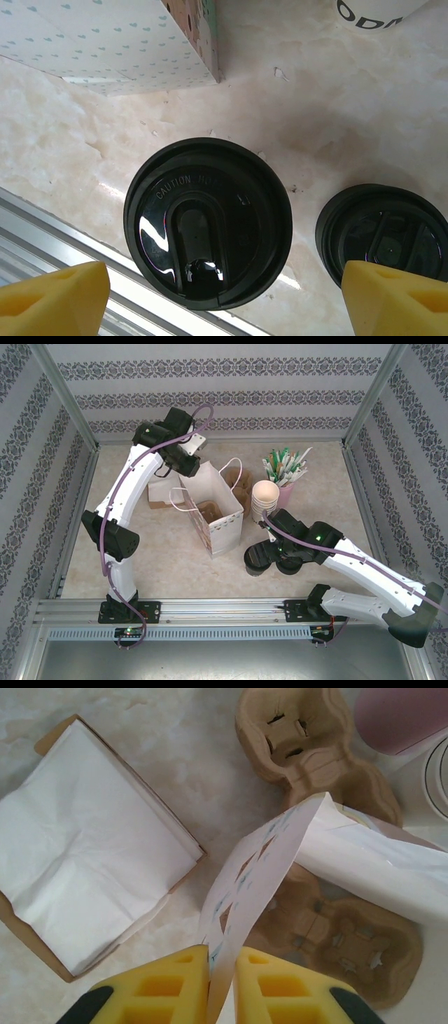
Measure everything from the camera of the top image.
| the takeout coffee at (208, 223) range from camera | 0.12 m |
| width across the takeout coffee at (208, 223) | 0.08 m |
